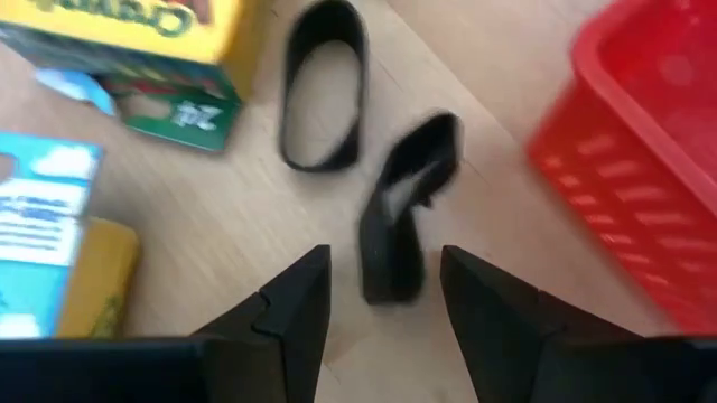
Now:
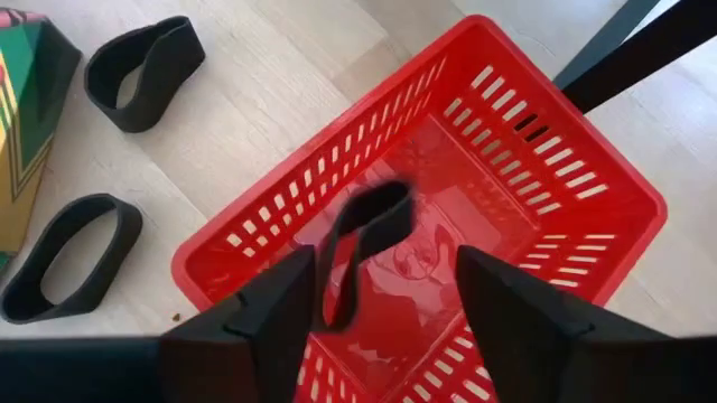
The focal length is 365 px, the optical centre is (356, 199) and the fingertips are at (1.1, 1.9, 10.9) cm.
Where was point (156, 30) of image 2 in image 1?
out of view
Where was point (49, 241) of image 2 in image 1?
[290, 70]
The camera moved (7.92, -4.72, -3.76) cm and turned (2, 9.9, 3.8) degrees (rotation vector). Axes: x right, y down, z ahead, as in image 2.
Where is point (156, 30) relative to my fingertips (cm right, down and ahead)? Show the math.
Match in image 1: out of view, so can't triangulate
Depth by eye ~ 16.7 cm
Right of the camera ~ -9.3 cm
Down from the camera ~ -7.8 cm
From the fingertips = (right, down, depth) - fingertips = (-9.3, -7.8, 16.7) - (1.1, 1.9, 10.9) = (-10.4, -9.7, 5.8) cm
Between the fingers? no
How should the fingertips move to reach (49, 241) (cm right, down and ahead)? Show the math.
Match in image 1: (290, 70)
Lens distortion: small
With the camera's turn undone = (290, 70) rotated by (-2, -9.9, -3.8) degrees = (215, 85)
Shift in x = 215 - 49 = 166 px
Pixels from centre = 215 - 356 = -141 px
Depth = (focal length * move right - pixels from centre * move ahead) / shift = (365 * 7.92 - (-141) * (-3.76)) / 166 = (2890.8 - 530.16) / 166 = 2360.64 / 166 = 14.2 cm
Right of the camera ~ -12.1 cm
Down from the camera ~ 1.7 cm
From the fingertips = (right, down, depth) - fingertips = (-12.1, 1.7, 14.2) - (1.1, 1.9, 10.9) = (-13.2, -0.2, 3.3) cm
Between the fingers? no
